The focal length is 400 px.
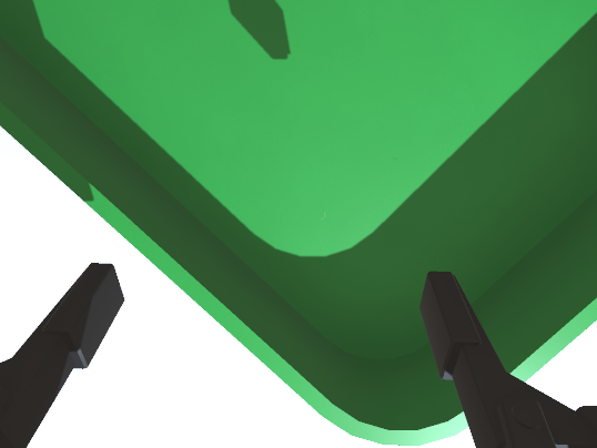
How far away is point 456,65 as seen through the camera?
0.533ft

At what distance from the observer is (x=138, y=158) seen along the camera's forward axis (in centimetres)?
17.4

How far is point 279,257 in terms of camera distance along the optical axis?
180mm

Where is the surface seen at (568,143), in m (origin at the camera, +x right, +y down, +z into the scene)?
(0.114, -0.034, 0.166)

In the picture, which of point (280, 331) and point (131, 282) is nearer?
point (280, 331)

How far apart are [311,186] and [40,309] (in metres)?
0.141

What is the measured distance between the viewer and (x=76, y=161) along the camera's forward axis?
0.133 meters

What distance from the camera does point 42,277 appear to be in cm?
18.9

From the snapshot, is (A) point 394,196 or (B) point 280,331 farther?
(A) point 394,196

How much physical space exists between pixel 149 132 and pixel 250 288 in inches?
3.16

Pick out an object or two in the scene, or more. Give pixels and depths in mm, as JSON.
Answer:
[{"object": "bin", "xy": [341, 138], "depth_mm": 169}]

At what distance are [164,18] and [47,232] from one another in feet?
0.359

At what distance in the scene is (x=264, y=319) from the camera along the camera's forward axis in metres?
0.150

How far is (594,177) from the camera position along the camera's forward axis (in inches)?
6.64

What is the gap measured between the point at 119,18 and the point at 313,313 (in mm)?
151

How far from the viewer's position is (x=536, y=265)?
0.540 ft

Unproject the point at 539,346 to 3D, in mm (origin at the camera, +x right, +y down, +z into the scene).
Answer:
(80, 41, 133)
